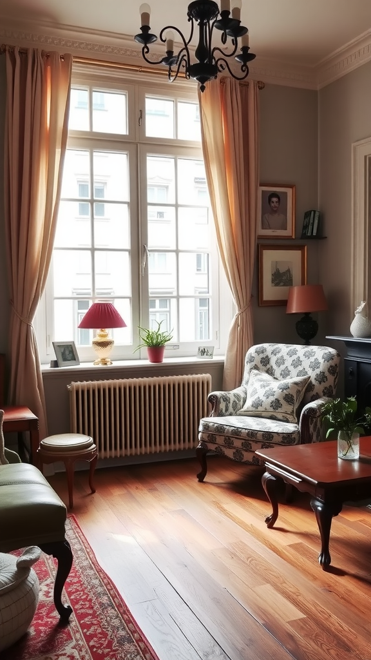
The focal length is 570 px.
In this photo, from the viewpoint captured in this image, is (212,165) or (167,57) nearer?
(167,57)

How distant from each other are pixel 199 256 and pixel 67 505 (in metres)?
2.39

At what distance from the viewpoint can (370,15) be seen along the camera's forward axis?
415 cm

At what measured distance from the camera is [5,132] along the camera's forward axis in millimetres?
4133

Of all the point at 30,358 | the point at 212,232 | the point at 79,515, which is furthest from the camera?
the point at 212,232

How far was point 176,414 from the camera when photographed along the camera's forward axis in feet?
15.2

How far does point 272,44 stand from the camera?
462 cm

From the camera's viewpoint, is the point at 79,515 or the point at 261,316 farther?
the point at 261,316

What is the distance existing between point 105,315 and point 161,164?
1497 millimetres

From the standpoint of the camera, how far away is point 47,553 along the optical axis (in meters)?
2.31

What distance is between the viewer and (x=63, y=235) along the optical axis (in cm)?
457

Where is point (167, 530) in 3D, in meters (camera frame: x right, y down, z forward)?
(-0.10, 1.16, 3.29)

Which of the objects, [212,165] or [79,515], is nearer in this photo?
[79,515]

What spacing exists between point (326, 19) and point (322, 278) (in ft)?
6.99

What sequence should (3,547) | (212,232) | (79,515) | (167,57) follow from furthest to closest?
(212,232) → (79,515) → (167,57) → (3,547)

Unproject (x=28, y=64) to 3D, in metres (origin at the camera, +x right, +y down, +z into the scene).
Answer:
(-1.15, -1.95, 4.16)

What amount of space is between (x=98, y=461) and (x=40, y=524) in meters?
2.33

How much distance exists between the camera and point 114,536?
3.21 meters

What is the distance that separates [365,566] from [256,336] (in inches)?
101

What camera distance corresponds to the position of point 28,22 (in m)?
4.15

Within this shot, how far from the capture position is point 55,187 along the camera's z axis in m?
4.32

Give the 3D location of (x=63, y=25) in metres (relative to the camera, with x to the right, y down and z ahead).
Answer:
(-0.91, -2.28, 4.24)

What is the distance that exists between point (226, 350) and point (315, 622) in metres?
2.75
